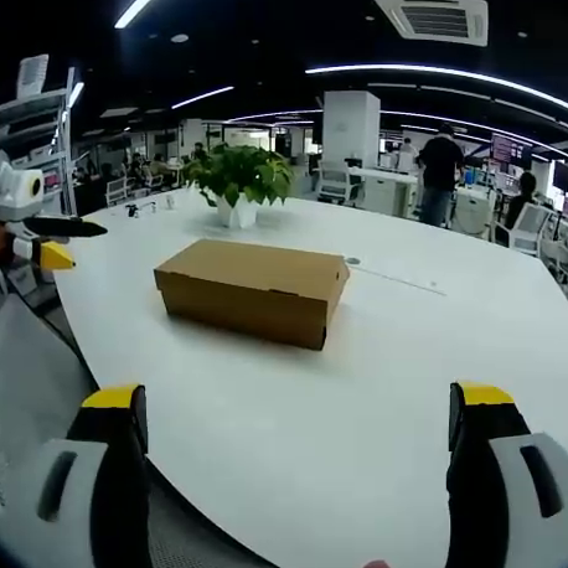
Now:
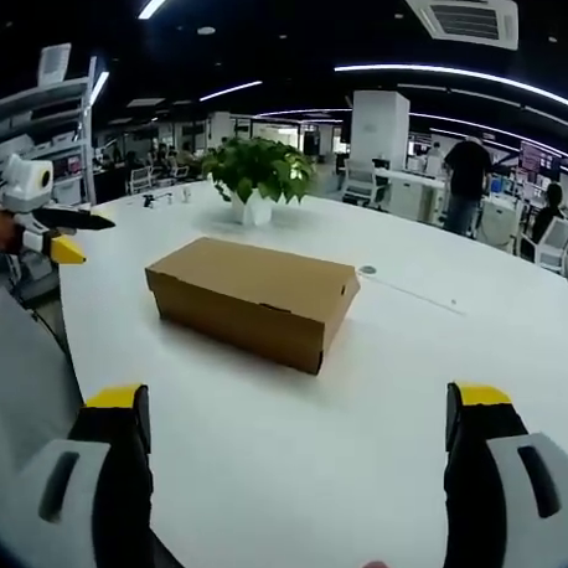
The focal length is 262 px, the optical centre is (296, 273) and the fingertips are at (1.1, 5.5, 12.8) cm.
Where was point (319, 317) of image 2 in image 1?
[322, 297]
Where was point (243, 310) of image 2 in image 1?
[249, 299]
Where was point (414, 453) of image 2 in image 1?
[413, 428]
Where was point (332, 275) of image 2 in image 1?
[327, 264]
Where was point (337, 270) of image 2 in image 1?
[330, 260]
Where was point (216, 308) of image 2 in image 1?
[222, 299]
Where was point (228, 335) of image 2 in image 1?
[236, 323]
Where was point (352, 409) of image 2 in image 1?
[354, 382]
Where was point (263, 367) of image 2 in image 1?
[268, 348]
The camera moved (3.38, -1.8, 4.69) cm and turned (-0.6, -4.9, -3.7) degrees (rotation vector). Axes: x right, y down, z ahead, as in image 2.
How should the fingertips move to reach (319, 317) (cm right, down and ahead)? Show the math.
Same point in image 1: (322, 297)
Lens distortion: small
With the camera's turn undone = (322, 297) rotated by (0.6, 4.9, 3.7) degrees = (343, 297)
Disparity in x = 343 - 319 = 24 px
Pixels from centre = 343 - 296 = 47 px
Depth = (focal length * move right - pixels from centre * move ahead) / disparity = (262 * 3.38 - 47 * 4.69) / 24 = (885.56 - 220.43) / 24 = 665.13 / 24 = 27.7 cm
Right of the camera = (x - centre x) * depth / focal length = (319 - 296) * 27.7 / 262 = 2.4 cm
Down from the camera = (y - centre y) * depth / focal length = (317 - 273) * 27.7 / 262 = 4.7 cm
Offset = (right, down, depth) - fingertips = (2.4, 4.7, 27.7) - (1.1, 5.5, 12.8) = (1.3, -0.8, 14.9) cm
Would the fingertips close on that exact spot? no
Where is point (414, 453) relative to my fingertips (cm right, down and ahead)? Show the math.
Same point in image 1: (413, 428)
Lens distortion: too large to triangulate
Depth: about 21.0 cm
Right of the camera: about 12.7 cm
Down from the camera: about 19.3 cm
Offset = (right, down, depth) - fingertips = (12.7, 19.3, 21.0) - (1.1, 5.5, 12.8) = (11.6, 13.8, 8.2) cm
Would the fingertips close on that exact spot? no
